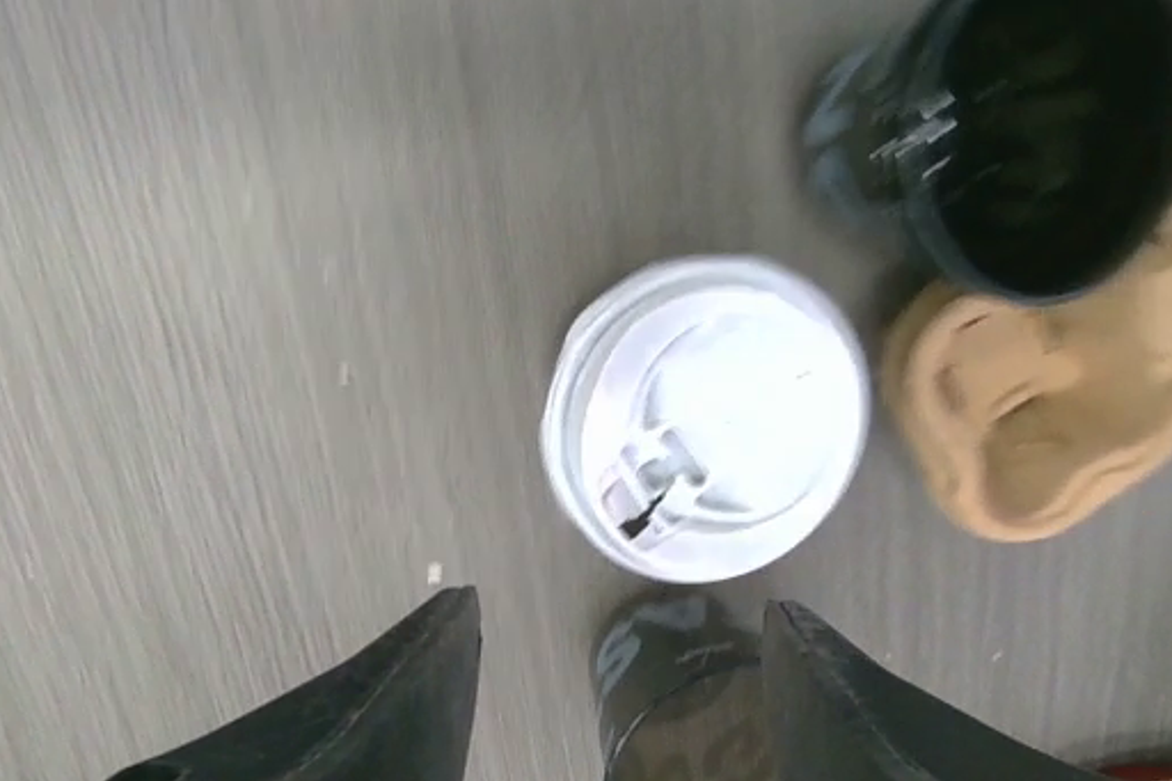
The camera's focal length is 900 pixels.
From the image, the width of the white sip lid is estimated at 8.8 centimetres.
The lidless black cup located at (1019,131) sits 28.7 centimetres from the camera.
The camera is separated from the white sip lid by 23.6 centimetres.
